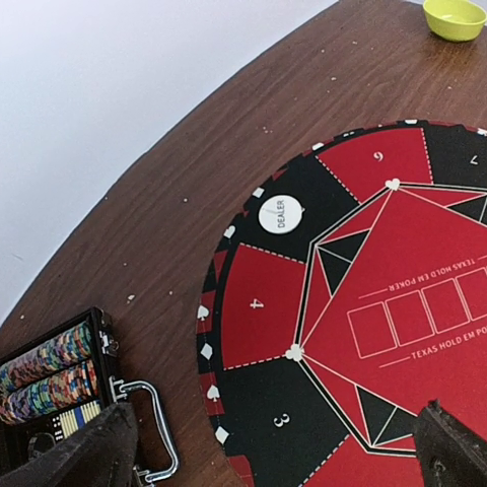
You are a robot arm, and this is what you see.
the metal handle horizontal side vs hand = Left
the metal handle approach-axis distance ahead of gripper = 0.154 m
